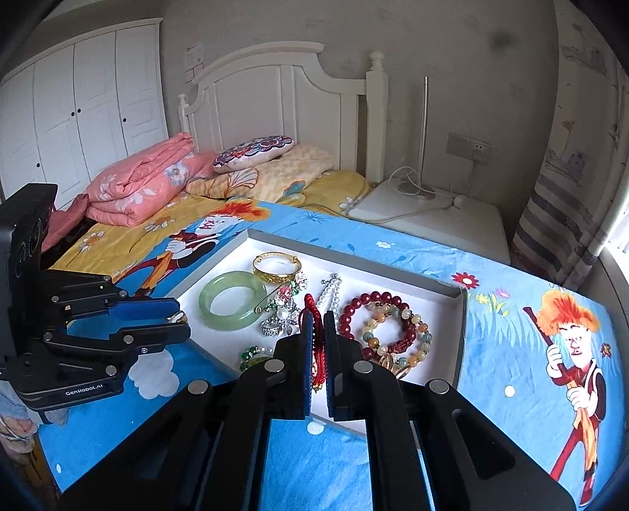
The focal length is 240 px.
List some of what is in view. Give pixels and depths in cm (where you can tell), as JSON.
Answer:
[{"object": "pink quilt", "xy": [138, 185], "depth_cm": 79.3}, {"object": "white nightstand", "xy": [433, 216], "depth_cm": 70.7}, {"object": "red cord bracelet", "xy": [319, 340]}]

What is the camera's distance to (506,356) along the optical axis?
7.11 inches

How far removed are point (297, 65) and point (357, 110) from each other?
0.376 metres

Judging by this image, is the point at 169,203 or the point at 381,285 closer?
the point at 381,285

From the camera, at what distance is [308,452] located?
14.0 centimetres

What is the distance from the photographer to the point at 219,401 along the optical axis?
2.43 inches

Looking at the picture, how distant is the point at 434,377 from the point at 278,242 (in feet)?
0.800

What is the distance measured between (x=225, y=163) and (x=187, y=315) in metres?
0.839

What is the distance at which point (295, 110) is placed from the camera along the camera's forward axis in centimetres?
101.4

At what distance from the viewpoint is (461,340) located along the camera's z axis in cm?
17.7

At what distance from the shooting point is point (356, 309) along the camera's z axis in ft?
0.817

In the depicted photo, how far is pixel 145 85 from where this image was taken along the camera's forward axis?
1.286m

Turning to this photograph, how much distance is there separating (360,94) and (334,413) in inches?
42.07

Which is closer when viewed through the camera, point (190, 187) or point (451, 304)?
point (451, 304)

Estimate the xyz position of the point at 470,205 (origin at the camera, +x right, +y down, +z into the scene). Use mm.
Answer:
(587, -209, 773)

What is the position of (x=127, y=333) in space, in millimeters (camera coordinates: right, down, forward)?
(-122, 47, 116)

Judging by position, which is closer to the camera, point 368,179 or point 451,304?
point 451,304

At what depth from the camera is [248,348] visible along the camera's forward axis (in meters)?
0.216
